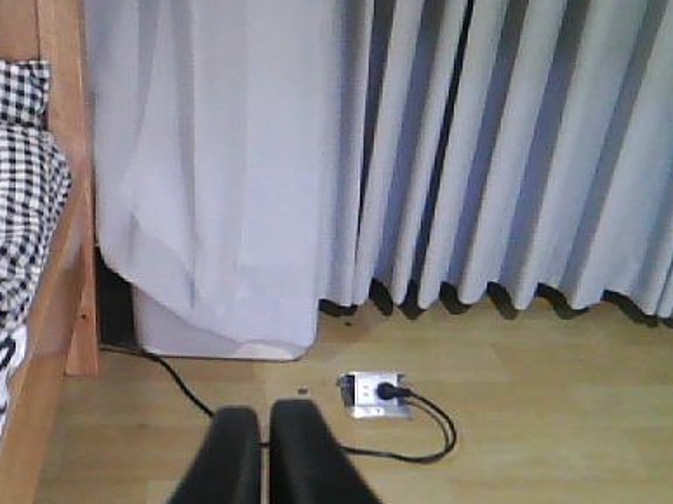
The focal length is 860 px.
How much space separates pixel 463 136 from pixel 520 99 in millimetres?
125

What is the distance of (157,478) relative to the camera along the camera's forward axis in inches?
54.47

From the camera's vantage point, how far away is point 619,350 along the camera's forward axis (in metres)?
1.852

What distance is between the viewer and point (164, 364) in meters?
1.638

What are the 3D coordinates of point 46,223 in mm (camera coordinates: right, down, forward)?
(-372, -37, 1079)

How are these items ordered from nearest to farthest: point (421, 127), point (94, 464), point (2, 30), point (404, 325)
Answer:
point (2, 30) < point (94, 464) < point (421, 127) < point (404, 325)

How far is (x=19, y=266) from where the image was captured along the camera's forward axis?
0.953m

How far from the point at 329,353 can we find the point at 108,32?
29.62 inches

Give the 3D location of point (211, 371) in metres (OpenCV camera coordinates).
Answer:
(-0.239, 0.229, 1.635)

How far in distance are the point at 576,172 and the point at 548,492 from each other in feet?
2.101

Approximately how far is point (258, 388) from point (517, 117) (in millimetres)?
709

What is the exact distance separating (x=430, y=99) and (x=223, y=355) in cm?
62.4

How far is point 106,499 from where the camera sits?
1333 mm

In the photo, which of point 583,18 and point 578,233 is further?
point 578,233

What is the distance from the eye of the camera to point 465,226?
181.2 cm

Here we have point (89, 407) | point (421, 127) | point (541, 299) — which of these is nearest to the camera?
point (89, 407)

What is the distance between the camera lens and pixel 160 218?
1.465 metres

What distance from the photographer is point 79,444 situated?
1.428m

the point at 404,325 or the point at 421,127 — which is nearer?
the point at 421,127

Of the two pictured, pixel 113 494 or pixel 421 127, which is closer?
pixel 113 494

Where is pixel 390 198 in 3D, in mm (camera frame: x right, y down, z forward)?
(108, -107, 1755)

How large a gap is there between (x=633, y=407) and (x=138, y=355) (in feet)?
3.101

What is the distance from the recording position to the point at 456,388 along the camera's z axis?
167.8 cm
